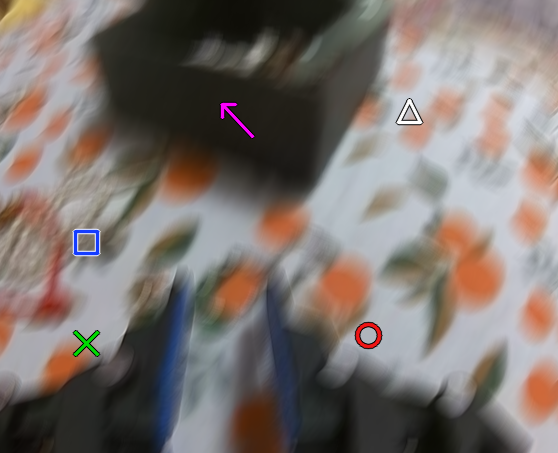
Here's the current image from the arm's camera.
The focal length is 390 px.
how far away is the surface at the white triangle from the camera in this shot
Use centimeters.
Roughly 22.3 cm.
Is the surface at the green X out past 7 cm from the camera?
yep
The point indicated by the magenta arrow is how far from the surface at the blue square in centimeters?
approx 8.4 cm
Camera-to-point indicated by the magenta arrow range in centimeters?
Somewhere near 16.0 cm.
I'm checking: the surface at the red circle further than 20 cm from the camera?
nope
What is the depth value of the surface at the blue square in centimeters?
About 15.6 cm.
